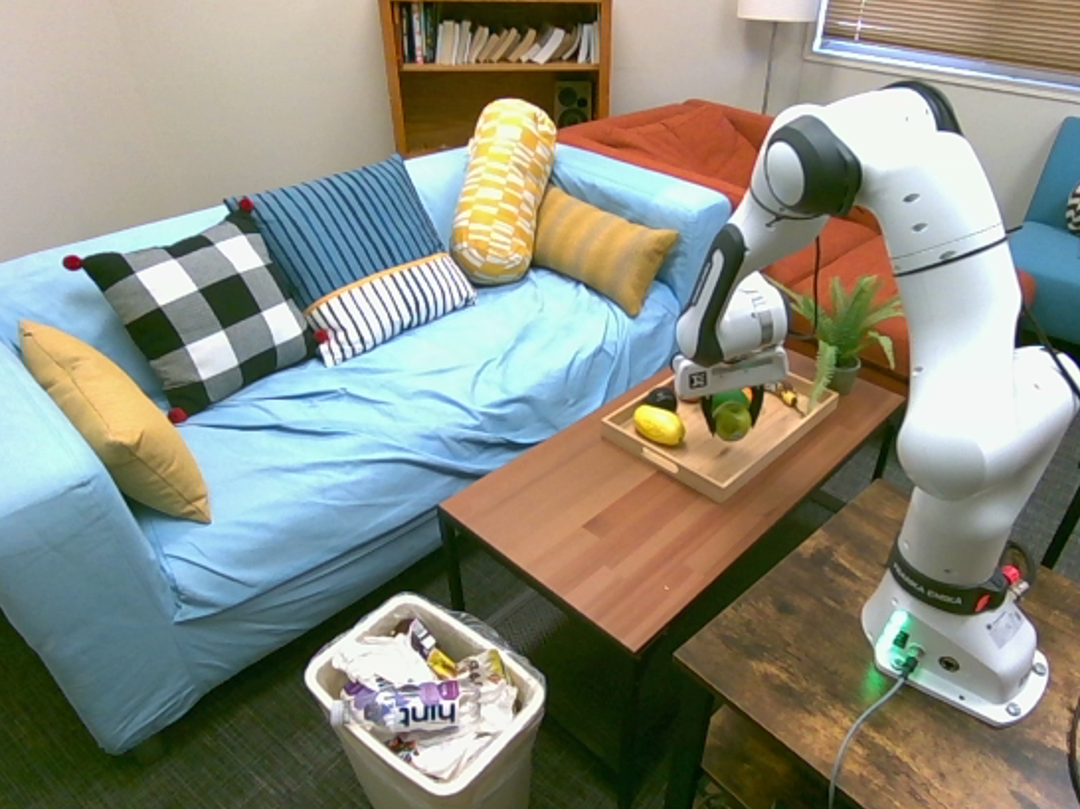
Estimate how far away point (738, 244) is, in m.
1.04
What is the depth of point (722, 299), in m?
1.10
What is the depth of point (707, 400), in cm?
139.9
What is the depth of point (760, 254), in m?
1.04
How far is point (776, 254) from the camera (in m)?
1.04
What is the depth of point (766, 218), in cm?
101.7
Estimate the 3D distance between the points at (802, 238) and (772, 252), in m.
0.04
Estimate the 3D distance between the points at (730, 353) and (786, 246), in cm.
20.2
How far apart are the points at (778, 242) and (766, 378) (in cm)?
39.4
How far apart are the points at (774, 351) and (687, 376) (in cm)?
15.3
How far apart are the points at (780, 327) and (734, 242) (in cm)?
20.5
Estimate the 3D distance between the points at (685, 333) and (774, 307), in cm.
14.0
